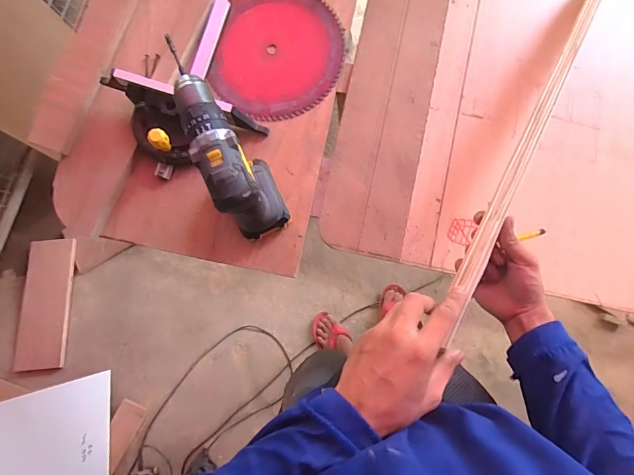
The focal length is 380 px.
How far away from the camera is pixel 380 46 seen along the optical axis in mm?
625

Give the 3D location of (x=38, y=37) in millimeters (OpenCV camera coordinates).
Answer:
(-860, -618, 1172)

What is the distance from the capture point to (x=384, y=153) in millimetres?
610

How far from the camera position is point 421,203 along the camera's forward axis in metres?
0.598

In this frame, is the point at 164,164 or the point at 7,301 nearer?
the point at 164,164

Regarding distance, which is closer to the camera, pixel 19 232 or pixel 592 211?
pixel 592 211

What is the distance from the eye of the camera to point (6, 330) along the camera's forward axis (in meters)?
1.327

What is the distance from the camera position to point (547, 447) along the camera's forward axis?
291mm

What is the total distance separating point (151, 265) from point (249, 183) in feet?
3.852

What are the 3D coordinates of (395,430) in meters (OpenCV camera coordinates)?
(0.069, 0.171, 0.335)

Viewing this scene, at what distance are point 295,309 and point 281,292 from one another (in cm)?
8.0

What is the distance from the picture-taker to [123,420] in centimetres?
122.7

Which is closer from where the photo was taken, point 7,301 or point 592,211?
point 592,211

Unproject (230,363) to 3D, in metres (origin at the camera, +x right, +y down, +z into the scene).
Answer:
(-0.298, 0.435, 1.311)

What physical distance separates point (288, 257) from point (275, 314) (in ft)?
2.711

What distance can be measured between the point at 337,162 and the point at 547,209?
334 millimetres

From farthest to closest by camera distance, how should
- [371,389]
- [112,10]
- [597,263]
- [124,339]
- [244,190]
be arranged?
[124,339] > [112,10] > [597,263] > [244,190] > [371,389]

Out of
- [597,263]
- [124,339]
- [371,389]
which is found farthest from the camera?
[124,339]

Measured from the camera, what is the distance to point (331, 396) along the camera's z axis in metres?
0.343

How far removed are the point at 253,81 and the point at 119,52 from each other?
0.236m

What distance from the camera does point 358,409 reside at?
33.4cm

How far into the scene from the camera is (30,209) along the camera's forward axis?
1.407 metres

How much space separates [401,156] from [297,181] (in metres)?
0.171
